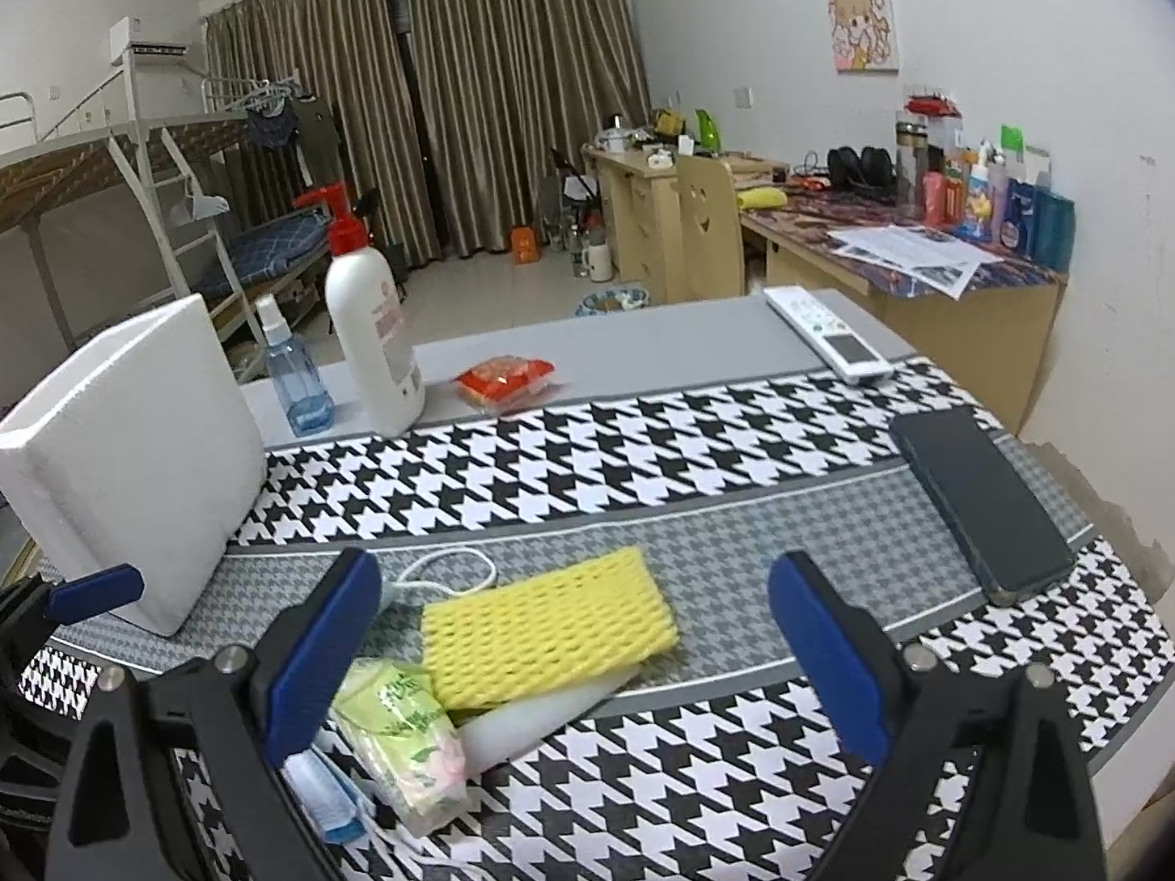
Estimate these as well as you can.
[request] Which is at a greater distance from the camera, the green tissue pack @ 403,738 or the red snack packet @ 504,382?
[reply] The red snack packet
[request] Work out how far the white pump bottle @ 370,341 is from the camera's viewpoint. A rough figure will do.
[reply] About 33 centimeters
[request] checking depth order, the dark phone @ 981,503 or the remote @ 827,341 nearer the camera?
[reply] The dark phone
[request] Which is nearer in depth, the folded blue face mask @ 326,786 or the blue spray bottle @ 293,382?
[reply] The folded blue face mask
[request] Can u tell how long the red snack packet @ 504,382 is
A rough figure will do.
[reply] About 7 centimeters
